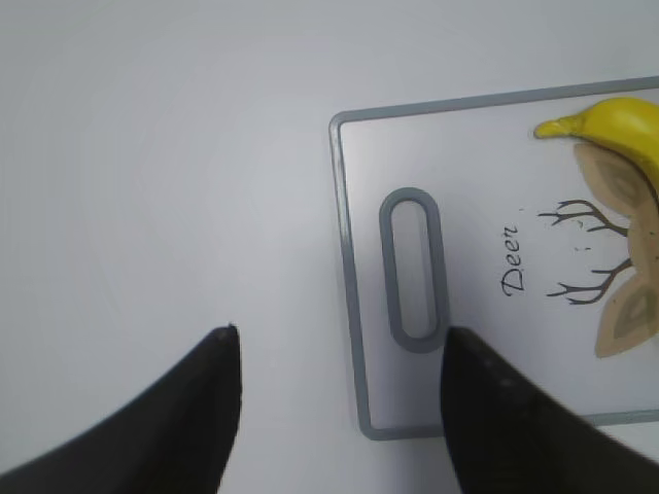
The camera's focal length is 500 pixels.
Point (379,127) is 0 millimetres above the tabletop.
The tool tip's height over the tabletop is 233 millimetres.
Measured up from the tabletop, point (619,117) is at 29 millimetres.
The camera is 352 millimetres above the tabletop.
